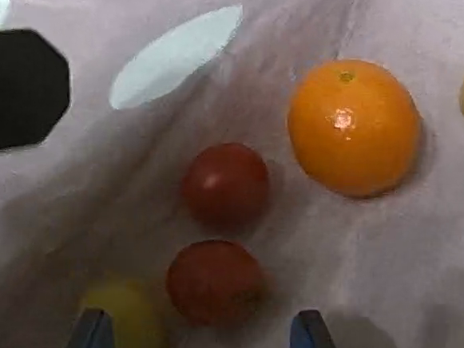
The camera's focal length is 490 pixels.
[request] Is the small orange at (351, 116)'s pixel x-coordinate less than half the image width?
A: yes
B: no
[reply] B
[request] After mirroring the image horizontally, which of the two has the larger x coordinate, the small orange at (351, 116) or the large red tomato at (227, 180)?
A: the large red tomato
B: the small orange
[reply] A
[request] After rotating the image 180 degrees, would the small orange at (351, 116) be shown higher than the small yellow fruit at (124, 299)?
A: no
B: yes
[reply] A
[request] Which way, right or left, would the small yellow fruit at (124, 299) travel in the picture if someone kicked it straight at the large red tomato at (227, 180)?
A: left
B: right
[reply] B
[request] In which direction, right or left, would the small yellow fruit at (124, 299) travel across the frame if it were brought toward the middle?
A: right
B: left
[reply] A
